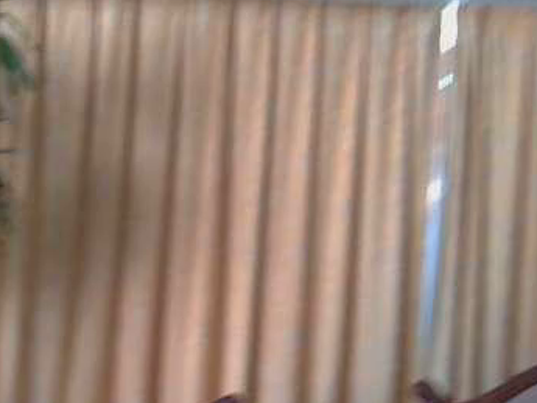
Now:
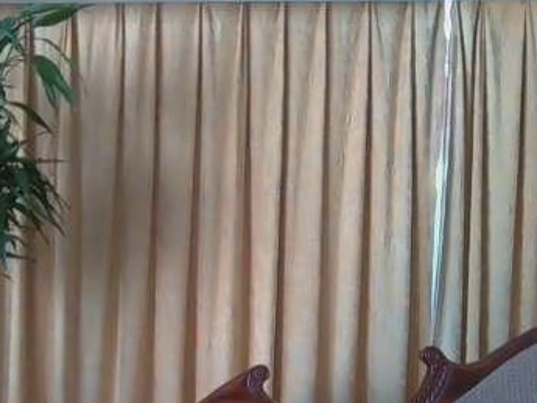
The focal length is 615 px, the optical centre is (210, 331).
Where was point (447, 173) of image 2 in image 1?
[444, 191]
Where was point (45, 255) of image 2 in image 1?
out of view
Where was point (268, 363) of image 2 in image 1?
[243, 391]
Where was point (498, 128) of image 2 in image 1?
[500, 145]
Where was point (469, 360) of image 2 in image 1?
[463, 398]
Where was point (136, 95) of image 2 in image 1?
[108, 90]
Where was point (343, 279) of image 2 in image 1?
[327, 301]
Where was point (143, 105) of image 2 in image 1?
[116, 100]
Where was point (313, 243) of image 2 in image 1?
[296, 260]
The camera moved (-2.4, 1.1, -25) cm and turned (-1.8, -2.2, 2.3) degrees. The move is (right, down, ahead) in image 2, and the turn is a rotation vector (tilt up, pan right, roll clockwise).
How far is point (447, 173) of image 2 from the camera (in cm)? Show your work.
In image 1: (444, 191)
Lens distortion: small
Without the rotation = (444, 191) rotated by (1.8, 2.2, -2.3) degrees = (467, 158)
Disparity in x = 467 - 447 = 20 px
Pixels from centre = 467 - 210 = 257 px
Depth = (focal length * move right - pixels from centre * move ahead) / disparity = (615 * (-2.4) - 257 * (-25)) / 20 = (-1476 - (-6425)) / 20 = 4949 / 20 = 247.4 cm
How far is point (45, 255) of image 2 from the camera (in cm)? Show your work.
In image 1: out of view, so can't triangulate
Estimated depth ≈ 258.3 cm
